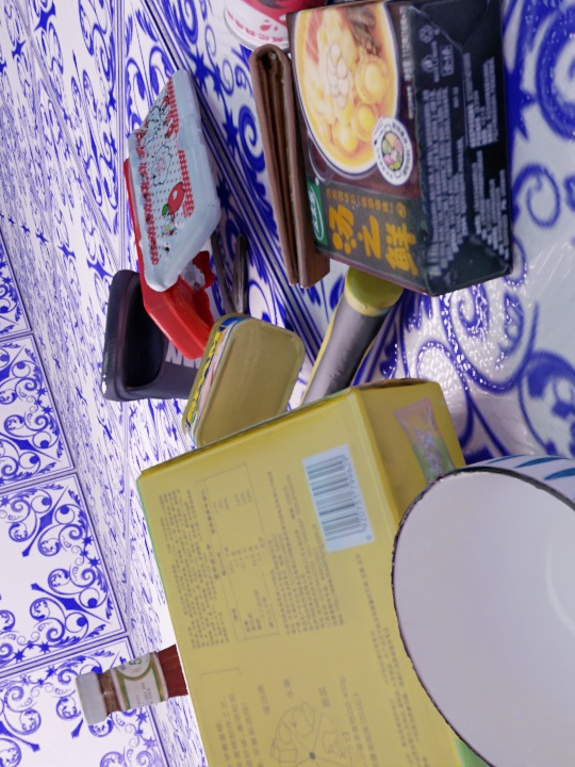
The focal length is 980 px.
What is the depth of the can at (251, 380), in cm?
66.0
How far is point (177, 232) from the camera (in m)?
0.703
